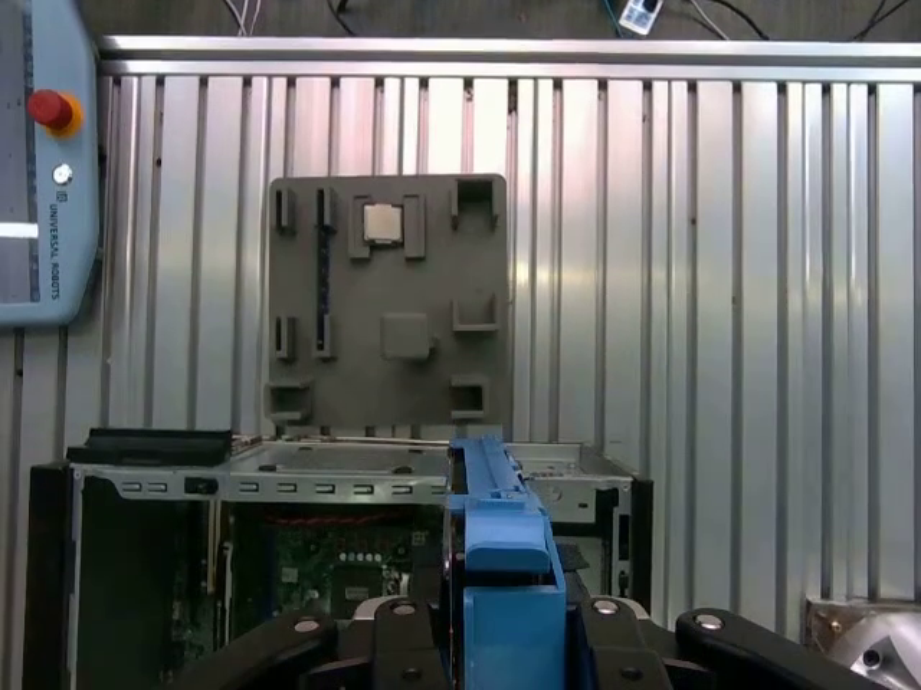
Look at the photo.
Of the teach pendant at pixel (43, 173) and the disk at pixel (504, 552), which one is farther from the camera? The teach pendant
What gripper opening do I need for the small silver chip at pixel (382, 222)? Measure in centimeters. 3.2 centimeters
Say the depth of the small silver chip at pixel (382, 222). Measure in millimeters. 488 millimeters
